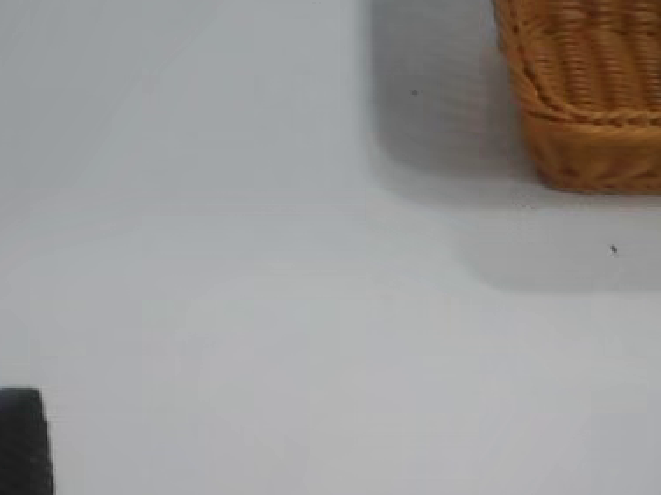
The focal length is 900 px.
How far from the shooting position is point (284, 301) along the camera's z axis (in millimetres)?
401

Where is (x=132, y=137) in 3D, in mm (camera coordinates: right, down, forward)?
(-99, -55, 459)

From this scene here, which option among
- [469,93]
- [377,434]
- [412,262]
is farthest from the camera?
[469,93]

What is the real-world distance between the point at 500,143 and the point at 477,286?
9.0 cm

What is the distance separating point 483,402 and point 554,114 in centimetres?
12.3

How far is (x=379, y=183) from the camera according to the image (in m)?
0.443

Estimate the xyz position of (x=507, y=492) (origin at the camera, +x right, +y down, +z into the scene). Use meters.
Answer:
(0.069, 0.095, 0.348)

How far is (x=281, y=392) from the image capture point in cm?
37.4

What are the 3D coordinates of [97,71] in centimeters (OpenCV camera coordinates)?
(-12.3, -9.3, 48.9)

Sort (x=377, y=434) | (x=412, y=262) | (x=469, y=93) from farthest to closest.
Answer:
(x=469, y=93) > (x=412, y=262) > (x=377, y=434)

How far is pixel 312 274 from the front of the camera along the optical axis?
0.409 m

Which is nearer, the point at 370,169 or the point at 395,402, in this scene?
the point at 395,402

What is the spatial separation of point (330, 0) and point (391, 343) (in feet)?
0.762

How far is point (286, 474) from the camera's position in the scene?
35.4 cm

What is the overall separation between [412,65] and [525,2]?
0.225 ft

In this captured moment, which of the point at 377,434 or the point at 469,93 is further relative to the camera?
the point at 469,93

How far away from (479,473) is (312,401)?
0.073 meters

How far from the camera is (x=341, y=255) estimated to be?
41.5 centimetres

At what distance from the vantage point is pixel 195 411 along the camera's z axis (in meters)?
0.370

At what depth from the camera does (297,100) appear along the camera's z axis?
476 mm

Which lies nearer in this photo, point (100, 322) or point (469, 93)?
point (100, 322)

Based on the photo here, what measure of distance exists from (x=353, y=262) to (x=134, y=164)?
12.2 centimetres

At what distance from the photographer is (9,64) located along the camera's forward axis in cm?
49.1
